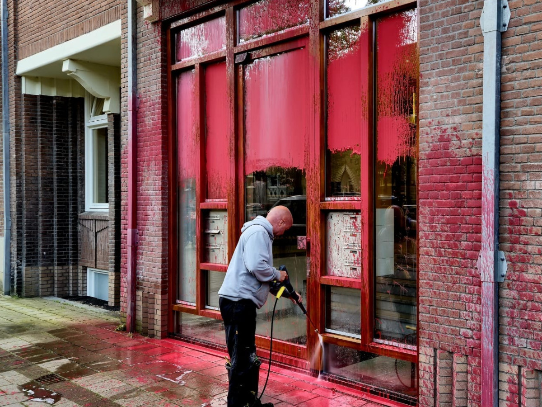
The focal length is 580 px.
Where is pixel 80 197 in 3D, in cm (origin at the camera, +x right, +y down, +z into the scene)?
(-378, -11, 1160)

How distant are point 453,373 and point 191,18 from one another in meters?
5.21

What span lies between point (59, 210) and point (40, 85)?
245 centimetres

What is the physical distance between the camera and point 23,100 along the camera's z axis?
1131 centimetres

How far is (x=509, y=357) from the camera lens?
4.23 metres

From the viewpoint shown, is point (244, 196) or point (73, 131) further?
point (73, 131)

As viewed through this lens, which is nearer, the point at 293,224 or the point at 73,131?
the point at 293,224

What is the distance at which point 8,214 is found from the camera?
11.5 meters

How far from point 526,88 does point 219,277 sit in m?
4.37

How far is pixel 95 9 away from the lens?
9.16 m

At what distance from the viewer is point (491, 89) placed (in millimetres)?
4209

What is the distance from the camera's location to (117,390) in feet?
18.8

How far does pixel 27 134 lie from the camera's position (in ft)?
37.1

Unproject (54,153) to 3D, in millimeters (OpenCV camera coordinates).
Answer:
(-4269, -996, 11565)

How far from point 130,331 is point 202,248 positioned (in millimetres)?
1738

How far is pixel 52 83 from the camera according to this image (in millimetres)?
11440

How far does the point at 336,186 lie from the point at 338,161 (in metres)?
0.25

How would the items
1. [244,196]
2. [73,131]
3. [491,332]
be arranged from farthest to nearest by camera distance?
[73,131] → [244,196] → [491,332]

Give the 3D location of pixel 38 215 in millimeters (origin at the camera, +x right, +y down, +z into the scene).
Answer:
(-4558, 226, 11473)

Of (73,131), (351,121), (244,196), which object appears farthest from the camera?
(73,131)

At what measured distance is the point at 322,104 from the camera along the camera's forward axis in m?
5.79

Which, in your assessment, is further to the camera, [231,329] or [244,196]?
[244,196]

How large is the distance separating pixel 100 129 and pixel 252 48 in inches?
221
